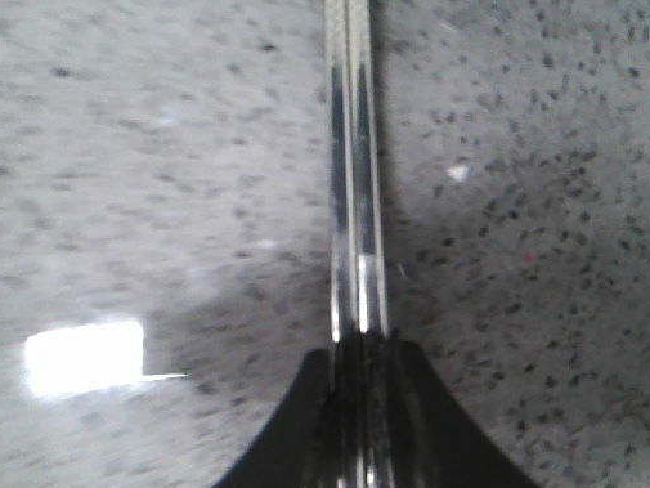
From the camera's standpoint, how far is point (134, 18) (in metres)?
0.124

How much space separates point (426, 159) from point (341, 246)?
2.4 centimetres

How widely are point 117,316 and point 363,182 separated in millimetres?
58

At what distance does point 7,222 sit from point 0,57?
3.2cm

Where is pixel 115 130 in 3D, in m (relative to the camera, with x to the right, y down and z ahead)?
(-0.041, -0.022, 0.127)

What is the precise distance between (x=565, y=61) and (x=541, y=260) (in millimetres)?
39

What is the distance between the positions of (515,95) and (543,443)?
0.233 feet

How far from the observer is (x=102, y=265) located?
13.2 cm

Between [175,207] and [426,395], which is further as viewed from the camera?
[175,207]

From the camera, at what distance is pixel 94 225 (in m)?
0.131

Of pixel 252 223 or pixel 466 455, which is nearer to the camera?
pixel 466 455

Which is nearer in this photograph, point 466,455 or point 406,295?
point 466,455

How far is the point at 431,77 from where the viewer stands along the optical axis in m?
0.121

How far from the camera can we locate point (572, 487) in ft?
0.434

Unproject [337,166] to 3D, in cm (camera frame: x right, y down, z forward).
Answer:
(0.3, -1.5, 12.5)

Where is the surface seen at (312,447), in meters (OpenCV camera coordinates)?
(-0.002, 0.026, 0.082)

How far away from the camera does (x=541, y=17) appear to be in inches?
4.65

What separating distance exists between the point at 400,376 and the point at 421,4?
0.070 metres

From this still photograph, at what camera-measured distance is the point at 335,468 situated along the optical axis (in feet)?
0.252

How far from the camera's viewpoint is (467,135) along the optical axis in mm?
123

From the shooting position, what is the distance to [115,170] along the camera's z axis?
129 mm
